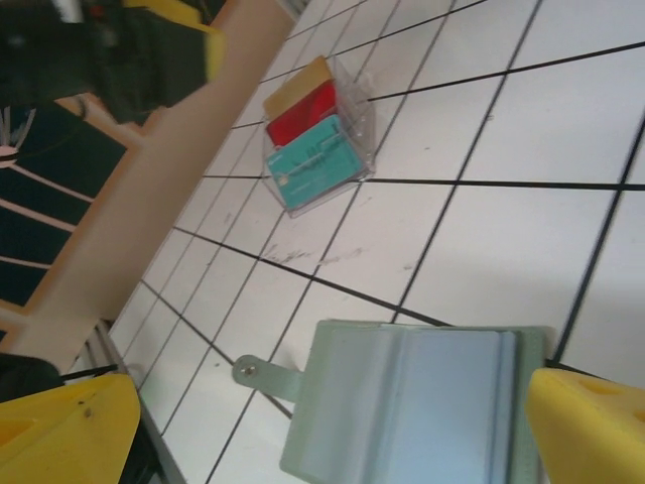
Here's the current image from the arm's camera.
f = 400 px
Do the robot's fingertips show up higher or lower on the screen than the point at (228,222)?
lower
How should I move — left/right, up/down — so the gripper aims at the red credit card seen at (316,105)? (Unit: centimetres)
left: 0.8 cm, up: 2.4 cm
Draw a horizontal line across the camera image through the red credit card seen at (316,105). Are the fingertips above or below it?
below
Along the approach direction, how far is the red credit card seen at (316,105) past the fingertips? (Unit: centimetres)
around 32.4 cm
